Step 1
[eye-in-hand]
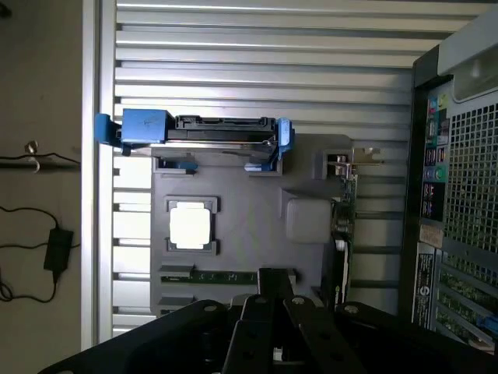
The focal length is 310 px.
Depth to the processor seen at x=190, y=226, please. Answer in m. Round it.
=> roughly 0.32 m
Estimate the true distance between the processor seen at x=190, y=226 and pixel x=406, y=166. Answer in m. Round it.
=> roughly 0.25 m
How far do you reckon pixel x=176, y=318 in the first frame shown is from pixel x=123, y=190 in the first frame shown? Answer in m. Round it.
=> roughly 0.28 m
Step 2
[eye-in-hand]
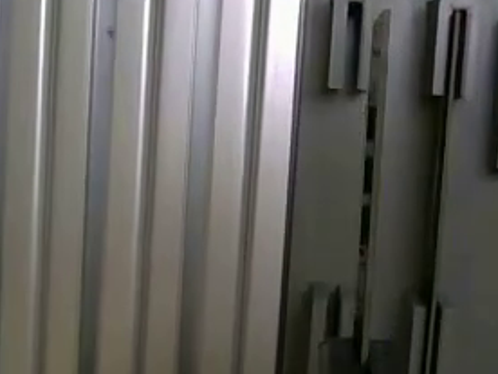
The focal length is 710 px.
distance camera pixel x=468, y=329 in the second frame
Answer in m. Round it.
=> roughly 0.27 m
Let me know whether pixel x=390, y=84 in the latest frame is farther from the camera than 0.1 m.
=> yes
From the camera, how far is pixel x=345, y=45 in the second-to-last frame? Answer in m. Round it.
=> roughly 0.33 m
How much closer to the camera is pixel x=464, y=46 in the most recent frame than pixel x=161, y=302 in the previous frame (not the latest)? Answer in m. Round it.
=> 0.09 m
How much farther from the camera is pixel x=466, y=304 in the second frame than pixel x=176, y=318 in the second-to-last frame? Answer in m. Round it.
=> 0.18 m
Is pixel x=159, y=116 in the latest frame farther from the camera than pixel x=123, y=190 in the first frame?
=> no
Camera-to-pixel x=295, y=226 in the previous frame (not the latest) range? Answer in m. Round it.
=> roughly 0.20 m
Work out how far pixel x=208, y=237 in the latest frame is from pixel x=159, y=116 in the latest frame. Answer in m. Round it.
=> roughly 0.05 m
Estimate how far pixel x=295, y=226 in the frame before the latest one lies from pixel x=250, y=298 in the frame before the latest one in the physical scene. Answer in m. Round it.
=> roughly 0.09 m
